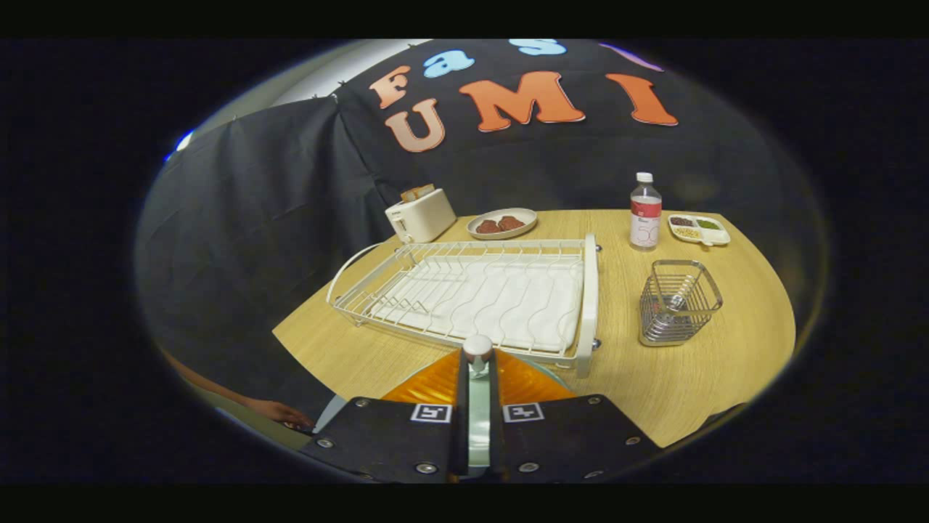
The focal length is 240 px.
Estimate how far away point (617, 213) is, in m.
0.545
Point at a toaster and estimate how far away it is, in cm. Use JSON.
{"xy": [421, 219], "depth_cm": 63.1}
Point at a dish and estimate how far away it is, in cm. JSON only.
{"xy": [524, 215], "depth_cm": 65.5}
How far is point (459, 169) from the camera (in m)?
0.742
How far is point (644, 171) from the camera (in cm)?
46.5
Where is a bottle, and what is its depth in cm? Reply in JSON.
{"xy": [647, 198], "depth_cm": 31.0}
